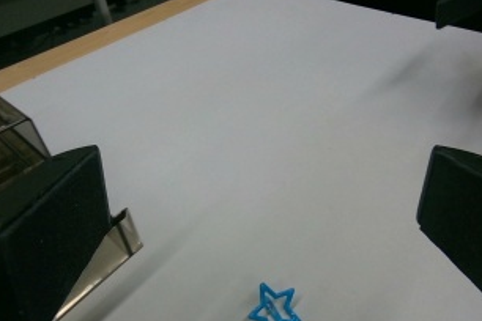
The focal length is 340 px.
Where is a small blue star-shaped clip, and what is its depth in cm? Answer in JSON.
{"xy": [268, 296], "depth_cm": 20.9}
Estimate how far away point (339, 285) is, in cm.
21.1
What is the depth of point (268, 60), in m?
0.41
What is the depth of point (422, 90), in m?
0.35
